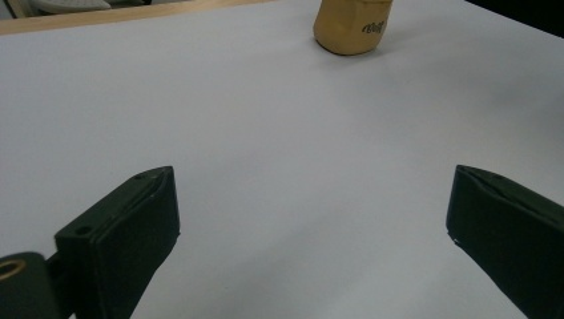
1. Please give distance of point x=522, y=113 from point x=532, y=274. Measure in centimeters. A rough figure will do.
31 cm
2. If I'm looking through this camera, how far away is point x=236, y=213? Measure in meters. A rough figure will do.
0.18 m
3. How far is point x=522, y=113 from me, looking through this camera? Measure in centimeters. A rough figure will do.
29 cm
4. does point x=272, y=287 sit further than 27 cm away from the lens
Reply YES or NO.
NO
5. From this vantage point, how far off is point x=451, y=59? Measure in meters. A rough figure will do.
0.37 m
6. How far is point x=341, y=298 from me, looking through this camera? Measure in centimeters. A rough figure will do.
15 cm
